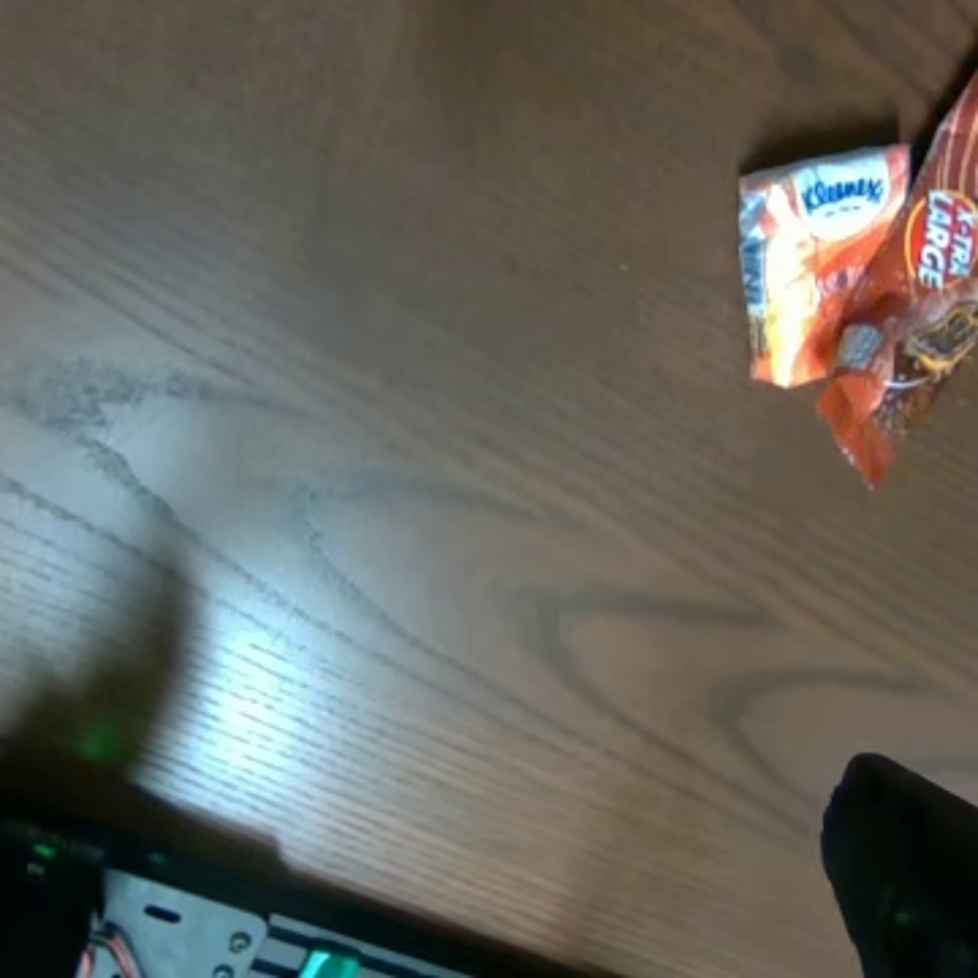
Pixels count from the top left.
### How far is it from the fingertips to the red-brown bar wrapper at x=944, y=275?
11.5 inches

